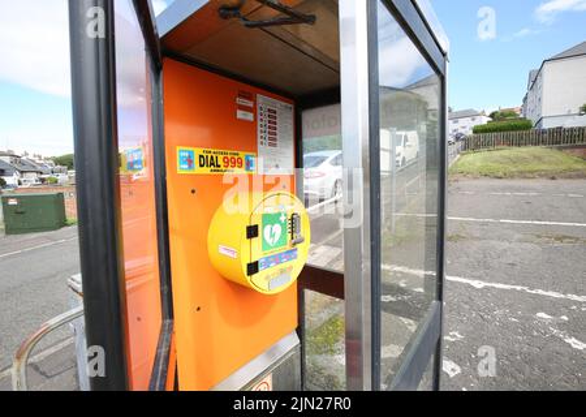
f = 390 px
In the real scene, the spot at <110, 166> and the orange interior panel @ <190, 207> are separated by three feet, point to point.
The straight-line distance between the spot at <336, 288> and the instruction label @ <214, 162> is four feet.
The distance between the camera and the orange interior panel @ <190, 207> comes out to five feet.
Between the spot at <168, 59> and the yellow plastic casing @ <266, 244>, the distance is three feet.
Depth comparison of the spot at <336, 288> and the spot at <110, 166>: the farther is the spot at <336, 288>.
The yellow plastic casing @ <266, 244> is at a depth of six feet.
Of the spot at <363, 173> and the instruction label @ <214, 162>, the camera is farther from the instruction label @ <214, 162>.
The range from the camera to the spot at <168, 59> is five feet.
